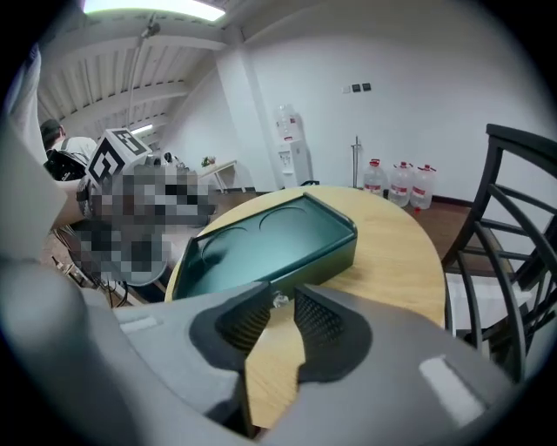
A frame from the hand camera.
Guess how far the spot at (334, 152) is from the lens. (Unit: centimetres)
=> Looks like 150.2 centimetres.
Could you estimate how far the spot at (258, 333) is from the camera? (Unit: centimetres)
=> It's 8.0 centimetres away.
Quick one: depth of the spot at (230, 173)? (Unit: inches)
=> Somewhere near 108.9 inches.
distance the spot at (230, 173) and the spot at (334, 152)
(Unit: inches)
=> It's about 88.9 inches.
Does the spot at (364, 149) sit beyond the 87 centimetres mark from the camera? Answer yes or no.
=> yes
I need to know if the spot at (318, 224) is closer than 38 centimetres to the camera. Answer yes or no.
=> yes
